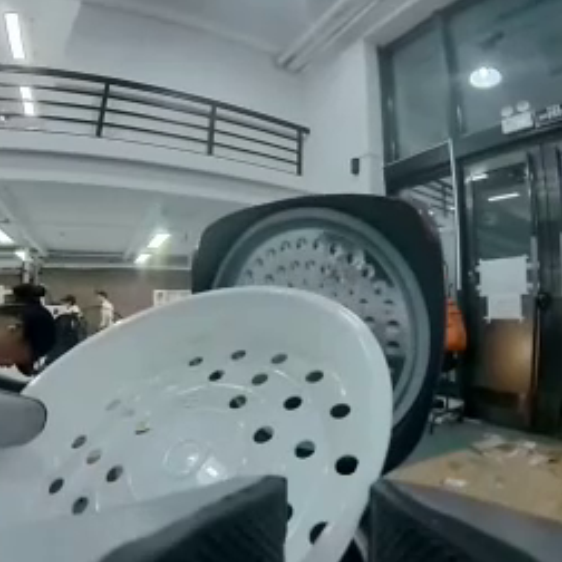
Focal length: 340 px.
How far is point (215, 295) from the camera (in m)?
0.18
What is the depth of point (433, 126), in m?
3.23
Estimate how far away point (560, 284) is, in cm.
232.5
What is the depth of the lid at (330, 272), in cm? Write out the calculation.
Physical span ≈ 21.8 cm
Edge pixels: (256, 206), (440, 371)
Apparent span = √((440 - 256)² + (371 - 206)²) = 247 px
Distance from the camera = focal length · physical span / apparent span = 340 · 21.8 / 247 = 30.0 cm
